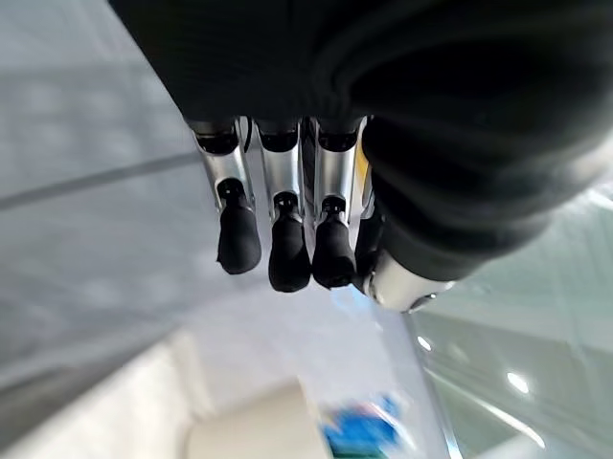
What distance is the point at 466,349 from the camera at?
~17.9 in.
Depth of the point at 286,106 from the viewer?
~2.8 in.
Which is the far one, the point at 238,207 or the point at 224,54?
The point at 238,207.
